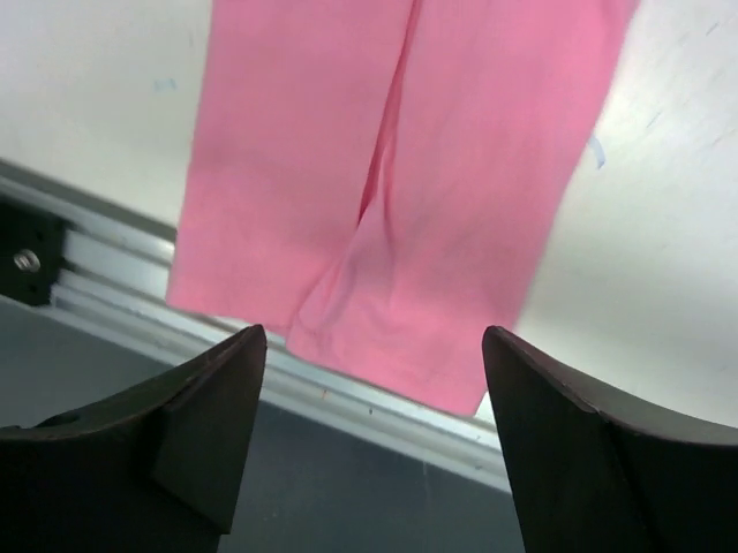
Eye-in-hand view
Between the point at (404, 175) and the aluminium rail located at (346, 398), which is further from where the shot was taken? aluminium rail located at (346, 398)
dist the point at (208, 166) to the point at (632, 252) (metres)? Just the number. 0.265
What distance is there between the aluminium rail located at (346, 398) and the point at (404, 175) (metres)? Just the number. 0.158
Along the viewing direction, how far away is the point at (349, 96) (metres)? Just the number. 0.261
